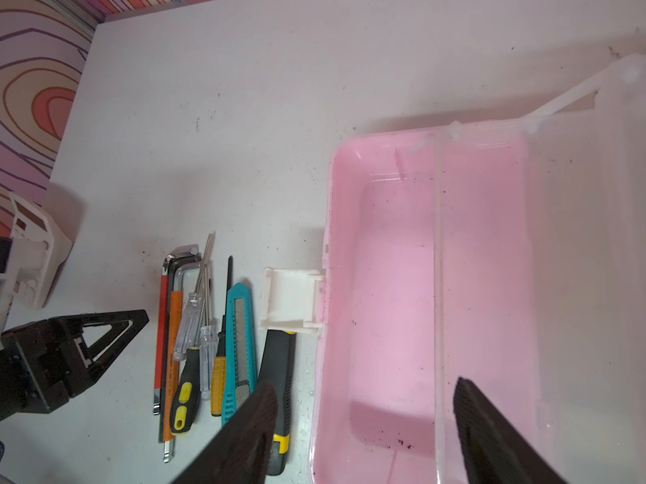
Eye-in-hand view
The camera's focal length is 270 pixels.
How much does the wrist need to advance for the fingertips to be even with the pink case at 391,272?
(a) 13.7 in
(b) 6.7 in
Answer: b
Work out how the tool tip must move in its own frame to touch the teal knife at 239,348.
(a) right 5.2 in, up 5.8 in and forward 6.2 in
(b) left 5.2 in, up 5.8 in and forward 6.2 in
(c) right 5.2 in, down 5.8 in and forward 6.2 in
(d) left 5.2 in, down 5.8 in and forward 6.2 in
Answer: d
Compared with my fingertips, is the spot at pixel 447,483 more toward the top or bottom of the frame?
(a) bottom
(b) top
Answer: a
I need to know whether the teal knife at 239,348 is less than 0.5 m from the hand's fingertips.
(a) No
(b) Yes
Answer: b
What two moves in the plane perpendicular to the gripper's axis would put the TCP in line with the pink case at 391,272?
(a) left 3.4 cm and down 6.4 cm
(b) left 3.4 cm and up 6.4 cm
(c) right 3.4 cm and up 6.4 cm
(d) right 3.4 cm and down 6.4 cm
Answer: d
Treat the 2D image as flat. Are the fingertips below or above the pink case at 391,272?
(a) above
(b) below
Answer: b
